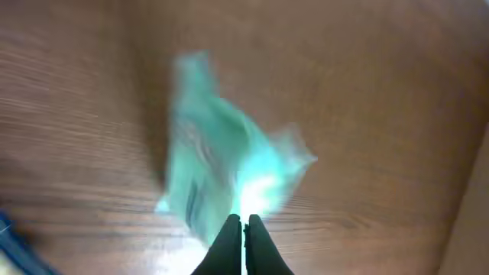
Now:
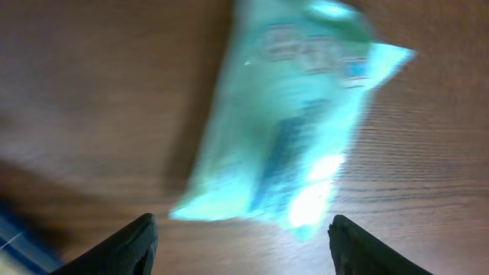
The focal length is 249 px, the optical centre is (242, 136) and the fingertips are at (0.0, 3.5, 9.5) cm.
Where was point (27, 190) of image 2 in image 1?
[23, 190]
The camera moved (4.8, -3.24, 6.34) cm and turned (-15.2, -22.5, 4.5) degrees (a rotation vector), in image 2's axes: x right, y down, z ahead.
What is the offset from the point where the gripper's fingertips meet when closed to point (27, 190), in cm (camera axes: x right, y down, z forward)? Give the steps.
Match in image 1: (23, 190)
Lens distortion: small
With the camera's turn undone = (23, 190) rotated by (15.2, 22.5, -4.5) degrees = (161, 128)
Shift in x = 161 - 27 = 134 px
Pixels from centre = 161 - 242 = -81 px
Depth = (focal length * move right - pixels from centre * move ahead) / shift = (249 * 4.8 - (-81) * 6.34) / 134 = (1195.2 - (-513.54)) / 134 = 1708.74 / 134 = 12.8 cm
Right of the camera = (x - centre x) * depth / focal length = (27 - 242) * 12.8 / 249 = -11.1 cm
Down from the camera = (y - centre y) * depth / focal length = (190 - 136) * 12.8 / 249 = 2.8 cm
Offset = (right, down, depth) - fingertips = (-11.1, 2.8, 12.8) - (0.0, 3.5, 9.5) = (-11.1, -0.7, 3.3) cm
Between the fingers? no
